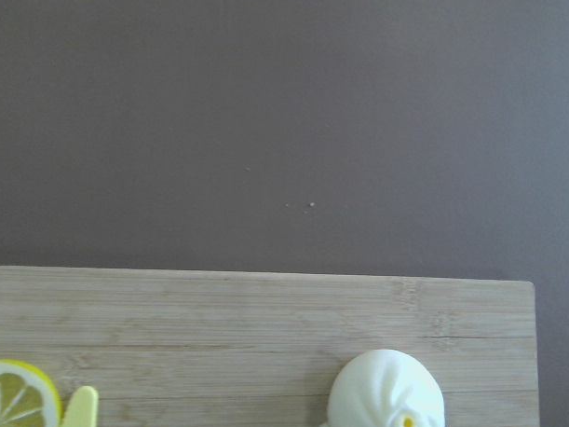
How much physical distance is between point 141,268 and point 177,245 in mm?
23

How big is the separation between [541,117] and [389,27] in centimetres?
12.7

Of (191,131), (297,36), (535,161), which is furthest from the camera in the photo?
(535,161)

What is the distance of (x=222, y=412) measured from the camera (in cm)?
22.1

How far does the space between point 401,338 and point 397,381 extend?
0.131ft

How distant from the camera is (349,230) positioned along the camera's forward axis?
267mm

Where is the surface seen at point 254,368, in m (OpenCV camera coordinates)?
(-0.016, 0.082, 0.227)

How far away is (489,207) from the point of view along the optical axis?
0.947ft

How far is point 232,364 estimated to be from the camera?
0.226 m

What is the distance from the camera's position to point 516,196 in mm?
294

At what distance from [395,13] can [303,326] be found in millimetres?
218

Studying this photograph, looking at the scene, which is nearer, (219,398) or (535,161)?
(219,398)

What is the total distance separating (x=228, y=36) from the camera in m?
0.272

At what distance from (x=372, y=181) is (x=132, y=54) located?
0.540 feet

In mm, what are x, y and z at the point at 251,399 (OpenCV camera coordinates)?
(-17, 97, 225)

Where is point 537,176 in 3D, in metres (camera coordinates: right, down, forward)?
(0.176, -0.026, 0.300)

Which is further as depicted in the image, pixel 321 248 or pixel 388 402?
pixel 321 248

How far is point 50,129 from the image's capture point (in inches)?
9.58

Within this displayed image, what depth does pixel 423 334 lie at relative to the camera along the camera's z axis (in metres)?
0.249

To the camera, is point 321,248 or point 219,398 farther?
point 321,248

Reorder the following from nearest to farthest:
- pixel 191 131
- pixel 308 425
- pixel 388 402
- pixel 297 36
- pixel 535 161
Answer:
pixel 388 402 → pixel 308 425 → pixel 191 131 → pixel 297 36 → pixel 535 161

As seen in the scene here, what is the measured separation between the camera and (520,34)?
1.033 feet

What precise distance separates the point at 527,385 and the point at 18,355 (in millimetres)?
280
